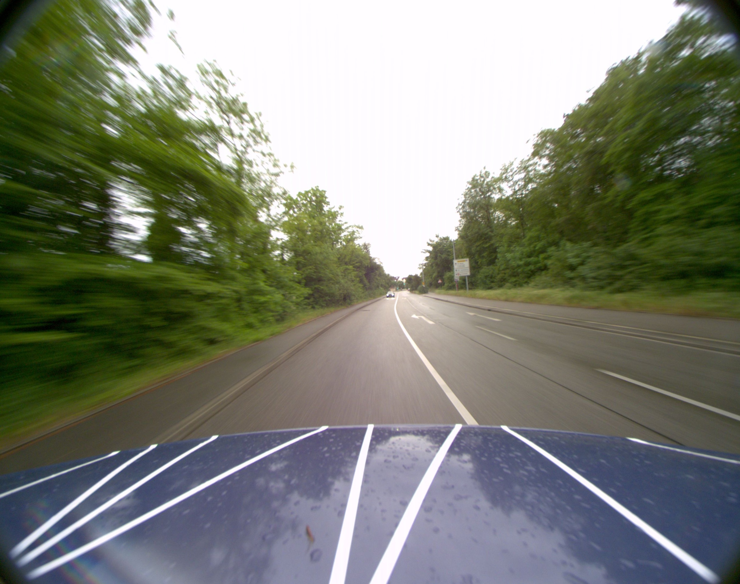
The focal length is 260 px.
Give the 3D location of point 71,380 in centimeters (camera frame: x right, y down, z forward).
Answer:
(-499, 143, 433)

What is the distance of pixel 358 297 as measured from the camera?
34.1 metres

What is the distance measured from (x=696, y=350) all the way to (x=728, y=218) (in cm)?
993

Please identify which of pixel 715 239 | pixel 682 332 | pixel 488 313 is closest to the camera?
pixel 682 332

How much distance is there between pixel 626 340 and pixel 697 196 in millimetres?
10235

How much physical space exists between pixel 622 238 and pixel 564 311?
863cm

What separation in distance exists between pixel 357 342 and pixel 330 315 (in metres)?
9.09

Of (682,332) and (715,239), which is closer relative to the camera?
(682,332)

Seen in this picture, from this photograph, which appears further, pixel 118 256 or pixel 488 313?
pixel 488 313

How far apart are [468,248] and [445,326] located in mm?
33890

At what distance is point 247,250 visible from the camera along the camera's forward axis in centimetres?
1165

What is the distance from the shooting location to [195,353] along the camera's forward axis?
19.4ft

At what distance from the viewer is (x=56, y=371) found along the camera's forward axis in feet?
12.3

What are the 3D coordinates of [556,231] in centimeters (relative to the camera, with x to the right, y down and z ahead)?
(1746, -598, 2456)

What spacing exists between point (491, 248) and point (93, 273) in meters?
36.3

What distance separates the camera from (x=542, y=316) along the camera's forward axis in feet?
38.7

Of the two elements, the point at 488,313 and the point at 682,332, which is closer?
the point at 682,332

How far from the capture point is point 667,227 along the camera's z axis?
36.1ft

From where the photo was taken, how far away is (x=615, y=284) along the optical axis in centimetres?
1273

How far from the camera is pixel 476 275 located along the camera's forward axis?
38.3 metres

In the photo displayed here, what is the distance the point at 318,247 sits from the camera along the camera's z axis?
22637 millimetres

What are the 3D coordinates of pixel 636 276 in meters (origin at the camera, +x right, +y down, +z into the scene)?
(12.45, -0.87, 12.19)

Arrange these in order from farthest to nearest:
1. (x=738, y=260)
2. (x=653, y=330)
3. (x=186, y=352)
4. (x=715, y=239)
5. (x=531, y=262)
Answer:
(x=531, y=262) > (x=715, y=239) > (x=738, y=260) > (x=653, y=330) > (x=186, y=352)
